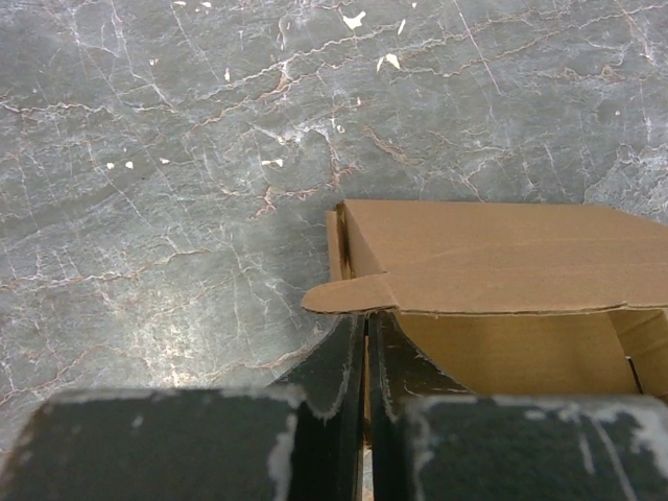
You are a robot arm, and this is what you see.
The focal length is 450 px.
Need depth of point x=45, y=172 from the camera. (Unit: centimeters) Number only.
18.9
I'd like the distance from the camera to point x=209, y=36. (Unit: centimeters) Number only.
19.9
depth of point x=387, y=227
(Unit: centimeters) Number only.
15.5
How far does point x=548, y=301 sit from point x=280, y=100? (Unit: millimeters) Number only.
150
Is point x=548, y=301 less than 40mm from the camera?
No
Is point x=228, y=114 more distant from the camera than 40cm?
No
